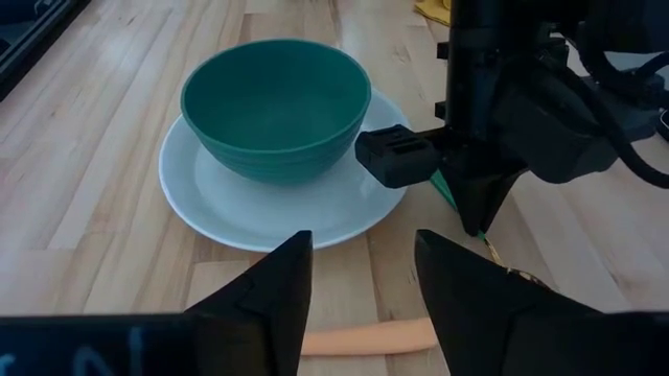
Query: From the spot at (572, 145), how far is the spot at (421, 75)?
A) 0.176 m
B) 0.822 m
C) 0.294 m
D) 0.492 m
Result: C
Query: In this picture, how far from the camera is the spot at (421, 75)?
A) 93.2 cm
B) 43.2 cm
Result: B
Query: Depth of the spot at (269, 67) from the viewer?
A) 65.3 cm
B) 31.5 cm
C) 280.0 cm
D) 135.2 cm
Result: B
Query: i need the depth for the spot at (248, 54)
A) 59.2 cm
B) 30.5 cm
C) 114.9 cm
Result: B
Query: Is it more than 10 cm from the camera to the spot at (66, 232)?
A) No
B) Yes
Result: B
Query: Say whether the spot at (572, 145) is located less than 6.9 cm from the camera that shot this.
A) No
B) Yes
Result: A
